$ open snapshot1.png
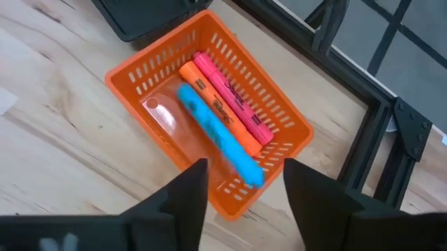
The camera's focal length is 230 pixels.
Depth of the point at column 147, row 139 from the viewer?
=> 0.227 m from the camera.
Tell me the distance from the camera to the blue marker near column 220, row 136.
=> It's about 0.200 m away.
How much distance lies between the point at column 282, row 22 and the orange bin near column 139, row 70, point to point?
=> Roughly 0.179 m in a straight line.
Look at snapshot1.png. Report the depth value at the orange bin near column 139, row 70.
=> Somewhere near 0.193 m.
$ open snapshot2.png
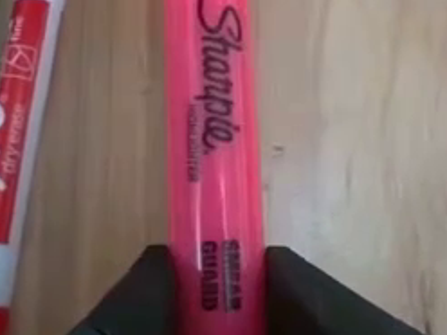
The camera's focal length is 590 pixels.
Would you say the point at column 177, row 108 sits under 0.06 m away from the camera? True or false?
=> False
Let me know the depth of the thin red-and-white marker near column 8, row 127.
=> It's 0.106 m away.
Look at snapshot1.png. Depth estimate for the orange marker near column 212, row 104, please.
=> That's 0.234 m.
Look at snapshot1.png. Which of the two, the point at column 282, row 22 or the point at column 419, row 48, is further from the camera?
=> The point at column 419, row 48 is the more distant one.
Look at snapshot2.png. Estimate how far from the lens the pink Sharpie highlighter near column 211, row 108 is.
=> It's about 0.102 m away.
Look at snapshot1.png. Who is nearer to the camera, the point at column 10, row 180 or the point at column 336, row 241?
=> I'd say the point at column 336, row 241.
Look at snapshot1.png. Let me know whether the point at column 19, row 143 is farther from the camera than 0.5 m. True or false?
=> False
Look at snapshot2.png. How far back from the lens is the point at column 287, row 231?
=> Close to 0.119 m.
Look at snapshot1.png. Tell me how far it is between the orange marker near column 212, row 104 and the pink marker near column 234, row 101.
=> Looks like 0.023 m.
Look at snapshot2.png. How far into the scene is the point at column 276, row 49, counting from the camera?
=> Its depth is about 0.126 m.
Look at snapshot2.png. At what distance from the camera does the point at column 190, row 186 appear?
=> Roughly 0.100 m.
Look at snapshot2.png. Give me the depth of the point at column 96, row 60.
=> 0.121 m or so.
